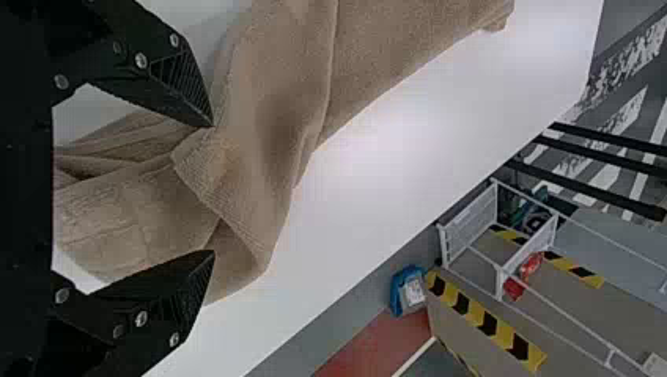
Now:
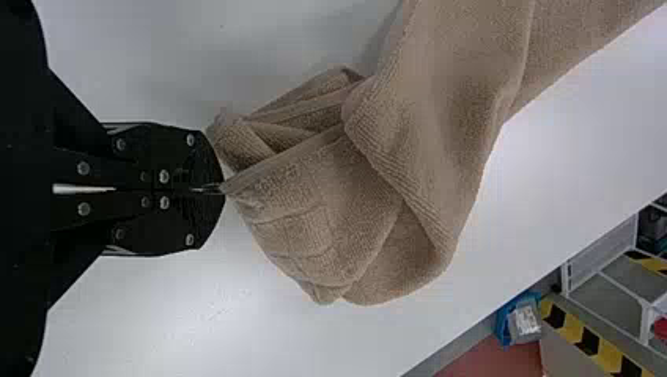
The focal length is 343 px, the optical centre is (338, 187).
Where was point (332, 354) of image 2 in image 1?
[193, 349]
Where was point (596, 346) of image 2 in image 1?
[467, 306]
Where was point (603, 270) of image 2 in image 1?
[472, 244]
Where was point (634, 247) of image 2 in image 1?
[495, 222]
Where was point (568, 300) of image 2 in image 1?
[448, 271]
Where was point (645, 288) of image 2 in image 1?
[499, 255]
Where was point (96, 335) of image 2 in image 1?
out of view
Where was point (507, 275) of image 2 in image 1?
[353, 263]
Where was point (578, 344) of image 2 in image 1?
[454, 307]
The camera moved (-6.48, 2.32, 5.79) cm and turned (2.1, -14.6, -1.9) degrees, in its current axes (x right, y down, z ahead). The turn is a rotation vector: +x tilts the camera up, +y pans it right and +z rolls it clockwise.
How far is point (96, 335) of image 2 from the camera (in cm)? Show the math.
Same point in image 1: out of view, so can't triangulate
Depth ~ 26.1 cm
